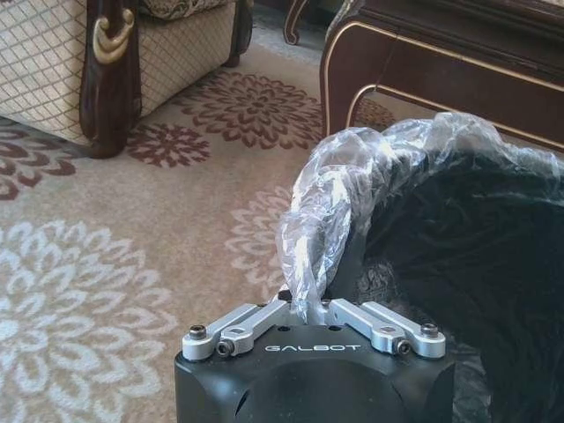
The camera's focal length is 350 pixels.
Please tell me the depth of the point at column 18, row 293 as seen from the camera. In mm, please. 534 mm
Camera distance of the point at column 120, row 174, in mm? 795 mm
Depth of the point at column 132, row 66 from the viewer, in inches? 30.3 in
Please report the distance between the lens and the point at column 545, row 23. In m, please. 0.539 m
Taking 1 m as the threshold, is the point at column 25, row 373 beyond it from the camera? nope
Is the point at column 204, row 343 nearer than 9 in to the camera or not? yep
